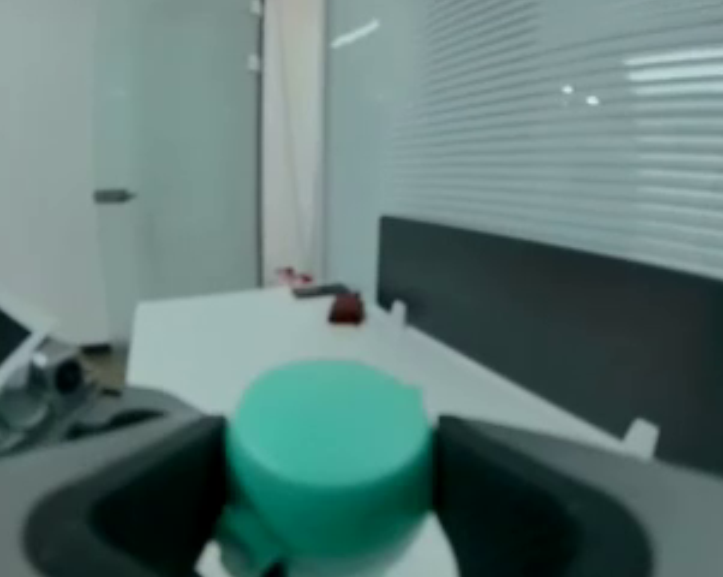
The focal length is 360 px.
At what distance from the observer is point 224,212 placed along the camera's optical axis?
1.94 m

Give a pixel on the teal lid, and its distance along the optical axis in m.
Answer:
(323, 450), 0.084 m

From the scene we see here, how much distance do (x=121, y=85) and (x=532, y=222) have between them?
6.703ft

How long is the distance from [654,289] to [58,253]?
2.35 meters

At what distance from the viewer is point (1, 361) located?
114 mm

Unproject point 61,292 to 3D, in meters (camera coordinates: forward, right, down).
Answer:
(1.640, -1.677, 0.061)

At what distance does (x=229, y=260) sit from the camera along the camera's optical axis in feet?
6.64

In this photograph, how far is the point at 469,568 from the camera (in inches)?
3.15

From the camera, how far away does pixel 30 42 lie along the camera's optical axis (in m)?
1.20

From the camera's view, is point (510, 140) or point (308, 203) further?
point (308, 203)

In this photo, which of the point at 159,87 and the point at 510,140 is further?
the point at 159,87

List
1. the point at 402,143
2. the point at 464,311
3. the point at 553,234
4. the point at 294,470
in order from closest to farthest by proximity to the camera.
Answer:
the point at 294,470 < the point at 553,234 < the point at 464,311 < the point at 402,143

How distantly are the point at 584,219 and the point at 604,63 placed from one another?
230mm

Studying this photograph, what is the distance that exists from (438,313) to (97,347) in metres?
2.08

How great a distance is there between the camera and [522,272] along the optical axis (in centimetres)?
55.3

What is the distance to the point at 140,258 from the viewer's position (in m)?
1.77

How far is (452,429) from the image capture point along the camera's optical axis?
3.53 inches

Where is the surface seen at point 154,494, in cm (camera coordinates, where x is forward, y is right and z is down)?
(6.3, -4.1, 4.3)
